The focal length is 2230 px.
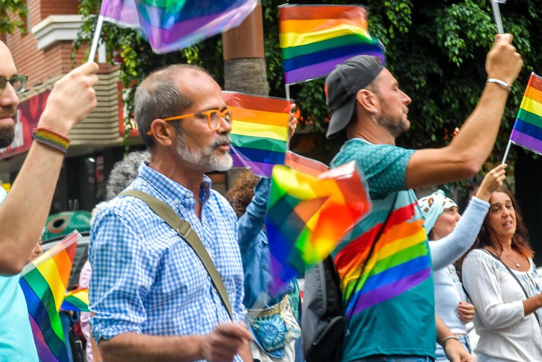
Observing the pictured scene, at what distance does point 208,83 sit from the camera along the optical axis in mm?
7066

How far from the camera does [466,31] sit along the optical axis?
2491 cm

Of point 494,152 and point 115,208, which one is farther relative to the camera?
point 494,152

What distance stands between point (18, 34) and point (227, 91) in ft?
120

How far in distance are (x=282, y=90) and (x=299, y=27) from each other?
17657 millimetres

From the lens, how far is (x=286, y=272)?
625cm

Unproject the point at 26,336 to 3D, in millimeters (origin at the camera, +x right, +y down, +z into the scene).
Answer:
(-676, 431, 6170)

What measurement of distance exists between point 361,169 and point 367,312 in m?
0.60

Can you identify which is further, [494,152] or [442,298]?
[494,152]

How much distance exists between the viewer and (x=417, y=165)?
26.0 ft

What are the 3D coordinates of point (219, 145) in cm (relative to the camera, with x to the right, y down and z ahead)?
(-16, -11, 693)

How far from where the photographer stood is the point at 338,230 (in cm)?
610

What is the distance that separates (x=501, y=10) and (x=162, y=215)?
66.1 ft

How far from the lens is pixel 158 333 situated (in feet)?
21.0

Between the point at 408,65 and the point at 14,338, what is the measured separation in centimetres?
2025

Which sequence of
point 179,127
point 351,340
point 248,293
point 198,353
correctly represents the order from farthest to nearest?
1. point 248,293
2. point 351,340
3. point 179,127
4. point 198,353

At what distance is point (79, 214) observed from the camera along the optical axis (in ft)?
88.1

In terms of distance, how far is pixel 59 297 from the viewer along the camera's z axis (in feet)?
25.3

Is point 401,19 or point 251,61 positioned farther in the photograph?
point 401,19

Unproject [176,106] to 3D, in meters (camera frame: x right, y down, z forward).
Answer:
(-0.29, -0.23, 6.93)

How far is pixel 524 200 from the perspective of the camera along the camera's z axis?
35.0 metres

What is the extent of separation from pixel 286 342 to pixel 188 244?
183 inches

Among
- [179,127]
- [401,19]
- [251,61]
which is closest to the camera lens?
[179,127]
